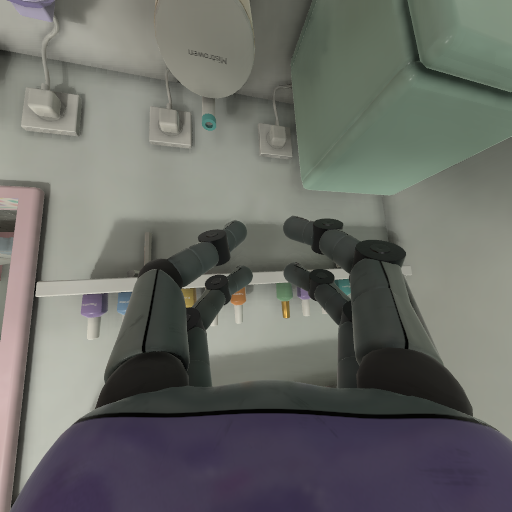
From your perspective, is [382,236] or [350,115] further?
[382,236]

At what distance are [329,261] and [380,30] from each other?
364 millimetres

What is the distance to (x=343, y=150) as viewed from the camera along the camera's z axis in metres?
0.25

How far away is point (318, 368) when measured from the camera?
410mm

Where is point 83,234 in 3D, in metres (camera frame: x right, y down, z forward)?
(-0.319, -0.040, 0.344)

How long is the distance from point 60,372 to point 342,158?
0.56 meters

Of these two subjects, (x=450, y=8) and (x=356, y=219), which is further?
(x=356, y=219)

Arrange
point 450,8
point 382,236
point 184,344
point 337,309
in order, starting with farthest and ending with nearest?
point 382,236, point 450,8, point 337,309, point 184,344

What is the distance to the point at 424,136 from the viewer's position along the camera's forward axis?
0.23 meters

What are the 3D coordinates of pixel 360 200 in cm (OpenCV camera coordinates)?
(28.4, -15.1, 50.6)

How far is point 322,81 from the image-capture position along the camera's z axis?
0.28m

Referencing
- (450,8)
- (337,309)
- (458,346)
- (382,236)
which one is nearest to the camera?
(337,309)

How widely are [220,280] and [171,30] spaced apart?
0.33 meters

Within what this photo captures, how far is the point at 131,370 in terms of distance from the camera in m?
0.04

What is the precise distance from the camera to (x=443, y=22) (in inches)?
5.53

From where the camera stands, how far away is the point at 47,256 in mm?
326

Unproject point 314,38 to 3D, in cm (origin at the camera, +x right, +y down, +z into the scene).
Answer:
(9.6, -35.5, 30.4)

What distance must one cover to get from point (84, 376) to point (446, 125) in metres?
0.63

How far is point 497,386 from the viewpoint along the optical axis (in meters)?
0.32

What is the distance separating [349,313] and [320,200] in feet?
1.43

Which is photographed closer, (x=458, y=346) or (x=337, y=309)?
(x=337, y=309)

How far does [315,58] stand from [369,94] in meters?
0.18

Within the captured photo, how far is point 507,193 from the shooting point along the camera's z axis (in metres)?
0.30
